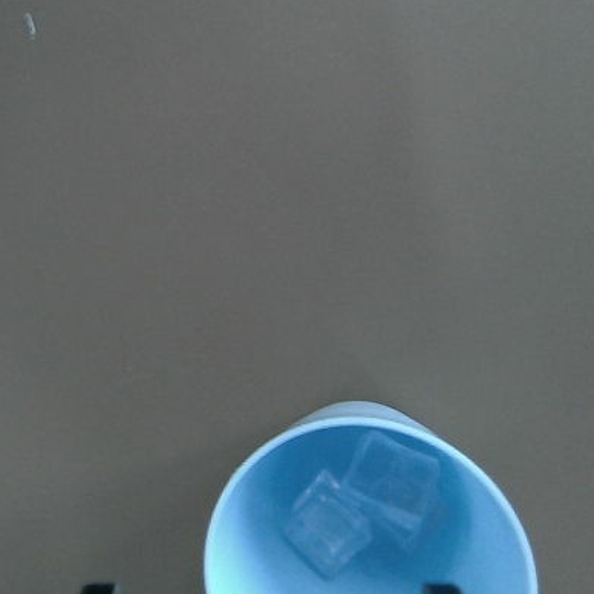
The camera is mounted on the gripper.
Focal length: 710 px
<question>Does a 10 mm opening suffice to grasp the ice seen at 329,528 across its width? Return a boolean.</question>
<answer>false</answer>
